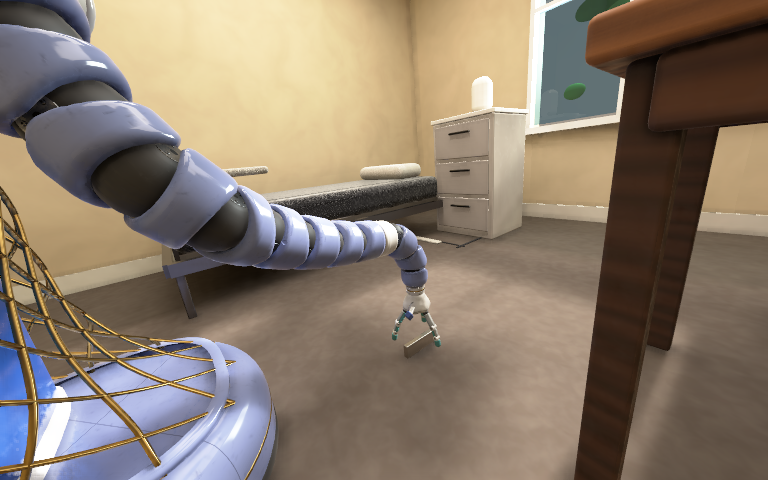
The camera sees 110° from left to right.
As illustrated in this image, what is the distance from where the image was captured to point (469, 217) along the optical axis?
2083mm

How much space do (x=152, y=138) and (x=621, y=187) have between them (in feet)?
1.779

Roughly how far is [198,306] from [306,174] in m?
1.576

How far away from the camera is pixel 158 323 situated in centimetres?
127.3

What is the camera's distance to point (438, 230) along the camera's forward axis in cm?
237.9

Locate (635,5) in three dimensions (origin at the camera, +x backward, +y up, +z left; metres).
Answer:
(-0.272, 0.233, -0.250)

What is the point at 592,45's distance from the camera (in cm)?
30.4

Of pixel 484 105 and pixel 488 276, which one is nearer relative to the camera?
pixel 488 276

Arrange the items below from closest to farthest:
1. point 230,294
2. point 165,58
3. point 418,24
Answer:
1. point 230,294
2. point 165,58
3. point 418,24

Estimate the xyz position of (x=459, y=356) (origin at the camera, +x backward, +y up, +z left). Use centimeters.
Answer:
(-87.6, -37.2, -24.1)

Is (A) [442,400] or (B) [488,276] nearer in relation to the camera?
(A) [442,400]

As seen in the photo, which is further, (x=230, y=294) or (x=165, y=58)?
(x=165, y=58)

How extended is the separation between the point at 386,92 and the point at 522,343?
2957 mm

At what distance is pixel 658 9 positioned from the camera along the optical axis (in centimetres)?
26.1

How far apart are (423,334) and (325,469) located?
0.463m

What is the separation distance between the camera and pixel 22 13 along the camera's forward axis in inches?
9.84

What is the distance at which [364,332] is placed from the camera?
1.050m

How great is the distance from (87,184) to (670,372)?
124.1 cm

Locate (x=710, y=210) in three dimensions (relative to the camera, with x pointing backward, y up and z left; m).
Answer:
(-1.728, 0.186, -2.057)

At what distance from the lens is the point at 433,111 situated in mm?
3165

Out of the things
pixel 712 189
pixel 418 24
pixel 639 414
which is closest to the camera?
pixel 639 414

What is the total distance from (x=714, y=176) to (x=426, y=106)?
2471mm

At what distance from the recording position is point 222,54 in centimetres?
208.0
